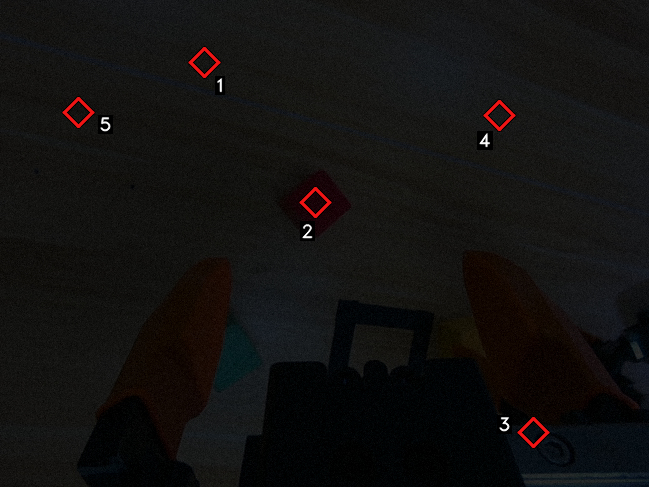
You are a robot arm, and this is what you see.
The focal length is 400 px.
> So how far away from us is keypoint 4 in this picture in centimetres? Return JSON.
{"result_cm": 41.2}
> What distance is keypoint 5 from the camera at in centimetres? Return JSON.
{"result_cm": 30.3}
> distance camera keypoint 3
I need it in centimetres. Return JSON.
{"result_cm": 7.2}
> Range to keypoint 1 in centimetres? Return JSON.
{"result_cm": 32.8}
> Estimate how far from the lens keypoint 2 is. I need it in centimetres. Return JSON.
{"result_cm": 31.8}
